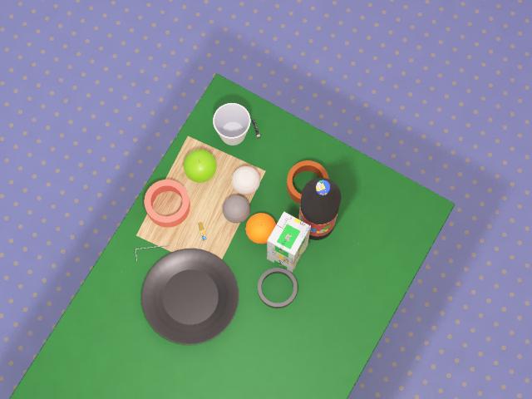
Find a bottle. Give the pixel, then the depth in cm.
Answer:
(320,207), 236.0 cm

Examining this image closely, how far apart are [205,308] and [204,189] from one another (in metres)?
0.295

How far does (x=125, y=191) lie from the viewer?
3269 mm

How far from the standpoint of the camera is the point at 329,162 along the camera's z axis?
265.6 cm

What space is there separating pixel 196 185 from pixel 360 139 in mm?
830

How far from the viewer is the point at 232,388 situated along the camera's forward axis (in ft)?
8.235

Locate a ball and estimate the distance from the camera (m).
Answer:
(245, 180), 2.572 m

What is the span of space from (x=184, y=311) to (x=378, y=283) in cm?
46.4

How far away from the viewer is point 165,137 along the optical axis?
3314 millimetres

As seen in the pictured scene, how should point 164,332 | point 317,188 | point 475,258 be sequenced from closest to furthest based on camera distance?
point 317,188 → point 164,332 → point 475,258

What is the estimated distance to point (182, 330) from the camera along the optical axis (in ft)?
8.317

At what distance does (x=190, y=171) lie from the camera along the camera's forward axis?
2.583 m

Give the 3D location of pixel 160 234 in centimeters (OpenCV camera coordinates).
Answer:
(-25.5, 8.5, 260.6)

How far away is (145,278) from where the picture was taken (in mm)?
2559

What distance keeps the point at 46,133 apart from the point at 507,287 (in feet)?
4.805

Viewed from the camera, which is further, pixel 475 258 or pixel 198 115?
pixel 475 258

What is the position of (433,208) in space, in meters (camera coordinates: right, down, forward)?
(0.406, 0.021, 2.626)

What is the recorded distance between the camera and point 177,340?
252.2 cm
